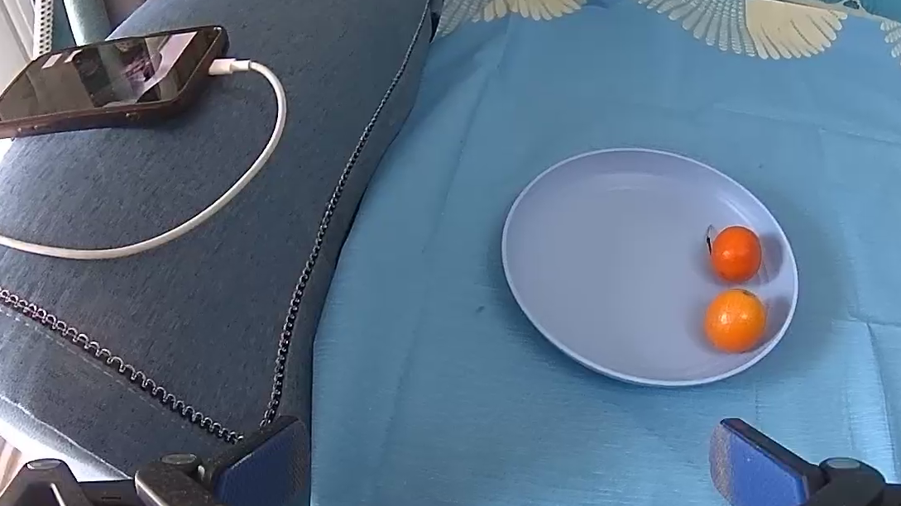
If we cropped this photo down to only its right half, would the phone still be in it?
Answer:
No.
If the phone were slid sideways to the nearer side edge of the photo, which edge would it reach, right or left?
Answer:
Left.
I want a half-size crop that excludes the pale blue plate seen at 598,260. Which half do I discard, left or right?
Answer:
Right.
